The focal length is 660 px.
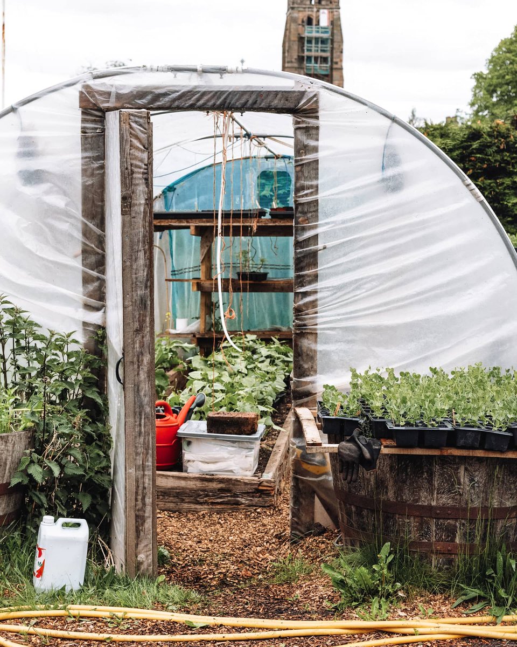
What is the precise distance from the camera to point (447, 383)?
3.39 meters

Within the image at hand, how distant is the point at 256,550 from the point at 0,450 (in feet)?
5.69

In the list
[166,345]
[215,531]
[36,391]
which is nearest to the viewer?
[36,391]

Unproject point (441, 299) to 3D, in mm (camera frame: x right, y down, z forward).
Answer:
(1118, -147, 4008)

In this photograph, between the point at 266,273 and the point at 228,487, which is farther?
the point at 266,273

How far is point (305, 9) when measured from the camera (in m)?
12.5

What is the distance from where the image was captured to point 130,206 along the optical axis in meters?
3.16

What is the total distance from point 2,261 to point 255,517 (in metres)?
2.39

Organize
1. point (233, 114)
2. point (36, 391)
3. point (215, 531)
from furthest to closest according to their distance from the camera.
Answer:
point (233, 114) → point (215, 531) → point (36, 391)

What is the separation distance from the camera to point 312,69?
12523 mm

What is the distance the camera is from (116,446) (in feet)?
11.3

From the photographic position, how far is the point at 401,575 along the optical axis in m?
3.05

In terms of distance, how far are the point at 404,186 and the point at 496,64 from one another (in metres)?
18.5

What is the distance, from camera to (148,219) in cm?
320

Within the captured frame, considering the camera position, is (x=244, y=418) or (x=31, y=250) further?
(x=244, y=418)

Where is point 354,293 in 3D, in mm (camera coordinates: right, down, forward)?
(588, -183, 4012)

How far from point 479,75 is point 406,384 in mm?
20203

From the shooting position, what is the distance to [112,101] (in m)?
3.76

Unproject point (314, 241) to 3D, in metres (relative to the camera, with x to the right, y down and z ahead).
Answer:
(0.34, -0.50, 4.00)

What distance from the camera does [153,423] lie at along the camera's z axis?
327cm

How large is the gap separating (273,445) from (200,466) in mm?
1117

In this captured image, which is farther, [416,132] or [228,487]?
[228,487]

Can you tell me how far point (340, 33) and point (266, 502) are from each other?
10386mm
